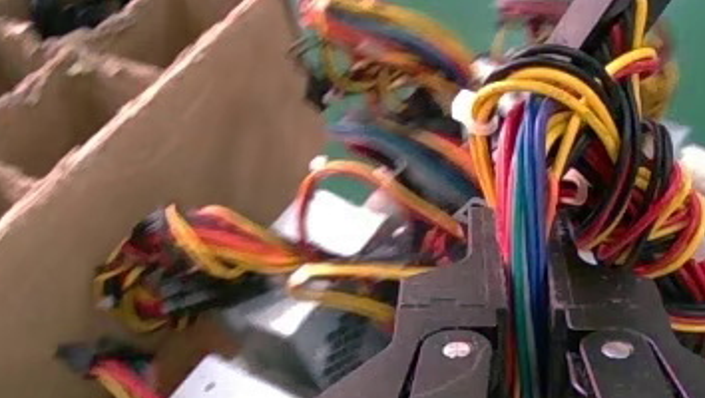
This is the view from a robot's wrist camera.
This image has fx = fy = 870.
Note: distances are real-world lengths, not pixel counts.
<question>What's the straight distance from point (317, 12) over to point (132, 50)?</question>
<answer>6.9 inches</answer>
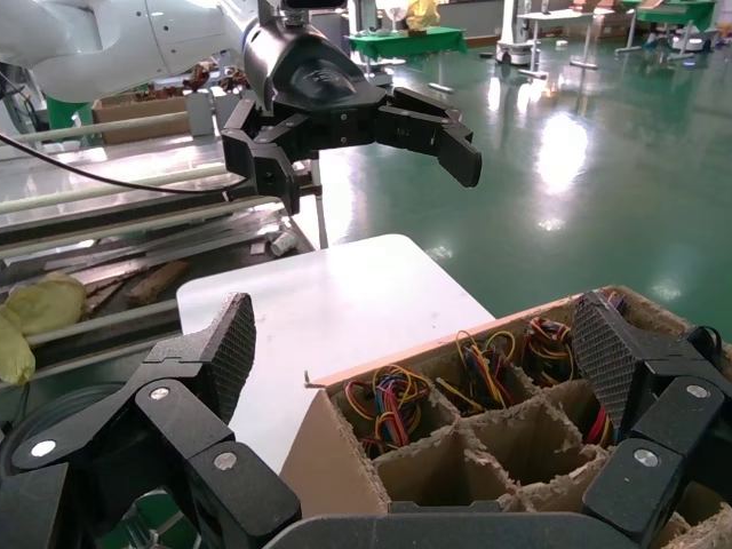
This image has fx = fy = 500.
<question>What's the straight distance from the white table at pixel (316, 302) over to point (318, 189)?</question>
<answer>21.3 inches</answer>
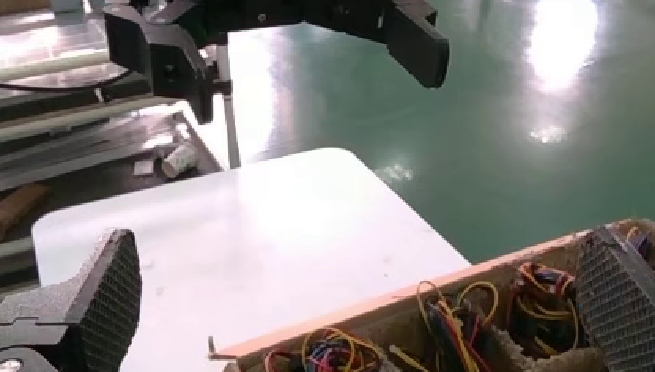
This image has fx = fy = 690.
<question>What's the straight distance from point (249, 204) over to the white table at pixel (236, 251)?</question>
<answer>4.9 inches</answer>
